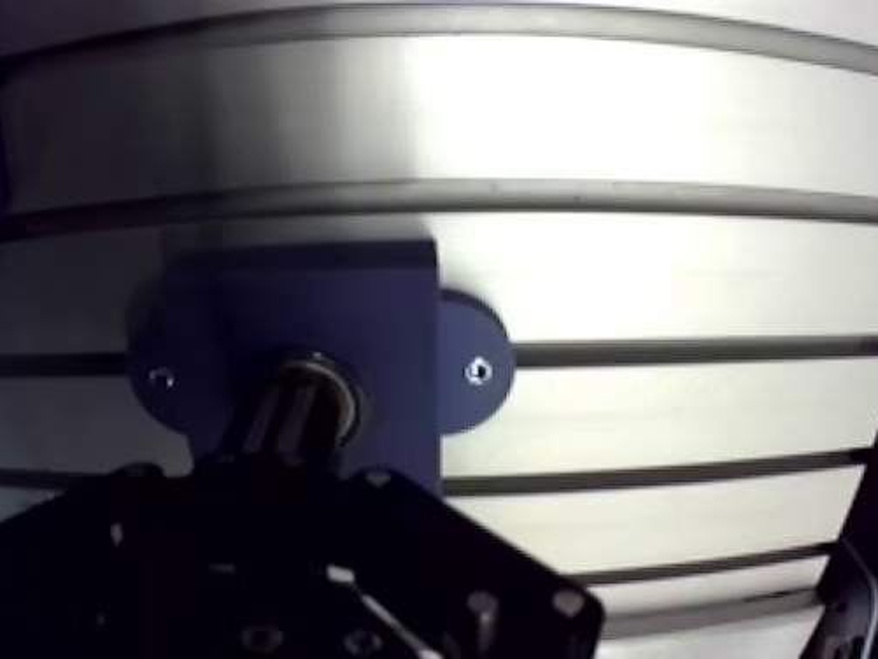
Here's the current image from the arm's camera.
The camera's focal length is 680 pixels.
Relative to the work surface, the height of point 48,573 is 11 cm.
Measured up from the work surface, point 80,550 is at 10 cm.
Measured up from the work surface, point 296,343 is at 2 cm.
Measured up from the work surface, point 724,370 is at 0 cm.
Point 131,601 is 12 cm above the work surface.
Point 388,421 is 2 cm above the work surface.
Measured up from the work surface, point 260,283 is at 2 cm.
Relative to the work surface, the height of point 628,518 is 0 cm.
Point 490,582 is 11 cm above the work surface.
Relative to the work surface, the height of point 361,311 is 2 cm.
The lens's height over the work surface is 18 cm.
